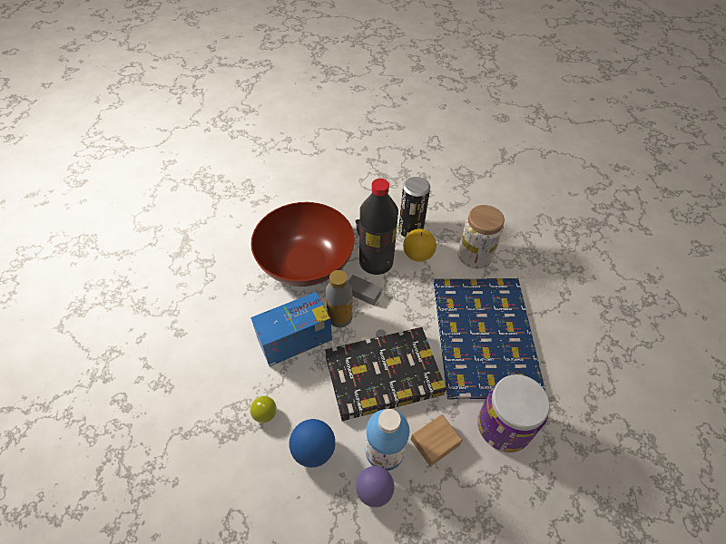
The jar at (481, 237) vs the ball at (263, 409): is the first one nearer the camera? (Y/N)
Answer: N.
Taking depth into account, what's the distance between pixel (446, 241) and the book at (483, 335) (cm)?
Answer: 23.4 cm.
What's the as-the-crow-flies distance from the ball at (263, 409) to the jar at (481, 237) (cm)?
Answer: 49.2 cm.
What's the camera's distance to pixel (427, 442) (cm)?
Answer: 79.2 cm.
